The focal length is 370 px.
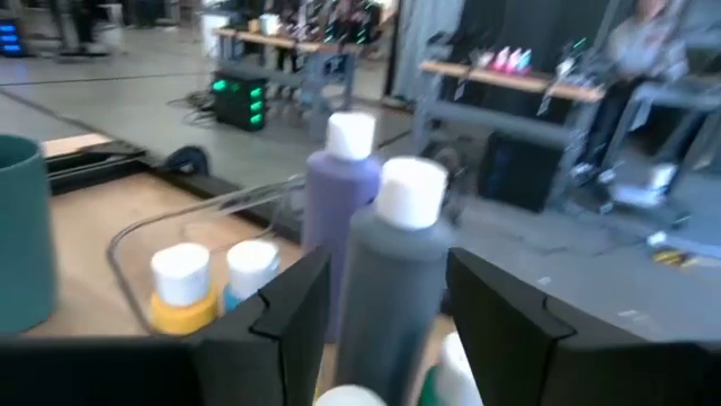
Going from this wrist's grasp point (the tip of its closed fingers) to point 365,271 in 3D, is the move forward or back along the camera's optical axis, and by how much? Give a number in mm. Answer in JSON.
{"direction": "forward", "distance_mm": 57}

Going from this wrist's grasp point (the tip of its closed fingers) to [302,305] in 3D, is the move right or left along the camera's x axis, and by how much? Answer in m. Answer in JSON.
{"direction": "left", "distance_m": 0.021}

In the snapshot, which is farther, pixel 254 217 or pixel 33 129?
pixel 33 129

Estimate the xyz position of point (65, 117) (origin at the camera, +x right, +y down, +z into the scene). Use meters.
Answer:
(-2.514, -0.703, 3.110)

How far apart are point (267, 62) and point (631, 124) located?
3.373 m

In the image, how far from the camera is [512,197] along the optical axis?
254.0cm

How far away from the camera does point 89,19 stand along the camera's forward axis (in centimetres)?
469.4

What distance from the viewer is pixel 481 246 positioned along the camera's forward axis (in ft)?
6.634

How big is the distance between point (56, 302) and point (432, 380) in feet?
0.930

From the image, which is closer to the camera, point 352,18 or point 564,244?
point 564,244

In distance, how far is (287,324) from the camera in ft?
0.206

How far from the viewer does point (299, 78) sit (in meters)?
3.307

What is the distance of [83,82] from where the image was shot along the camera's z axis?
4.240 metres

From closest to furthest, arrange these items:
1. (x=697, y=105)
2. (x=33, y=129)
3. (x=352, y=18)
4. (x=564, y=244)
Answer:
(x=564, y=244) < (x=697, y=105) < (x=33, y=129) < (x=352, y=18)

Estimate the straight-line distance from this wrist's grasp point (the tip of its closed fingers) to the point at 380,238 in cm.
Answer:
5.0

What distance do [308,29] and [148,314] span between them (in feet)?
10.628

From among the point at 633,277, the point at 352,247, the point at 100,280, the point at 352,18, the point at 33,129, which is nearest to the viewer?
the point at 352,247

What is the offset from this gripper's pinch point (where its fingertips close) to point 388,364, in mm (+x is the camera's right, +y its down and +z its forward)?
(4, 62, 69)

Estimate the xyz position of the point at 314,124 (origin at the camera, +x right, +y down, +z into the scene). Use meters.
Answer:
(-0.410, -0.700, 3.405)

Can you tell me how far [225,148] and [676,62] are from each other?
3.274m

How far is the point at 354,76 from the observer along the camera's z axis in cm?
367.2

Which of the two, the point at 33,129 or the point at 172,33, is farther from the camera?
the point at 172,33

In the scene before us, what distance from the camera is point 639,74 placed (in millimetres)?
2551

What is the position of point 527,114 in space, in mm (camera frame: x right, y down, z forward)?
(1177, -595, 2539)

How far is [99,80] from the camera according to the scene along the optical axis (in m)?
4.439

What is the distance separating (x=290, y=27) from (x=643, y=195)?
10.198ft

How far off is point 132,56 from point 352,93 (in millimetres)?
3575
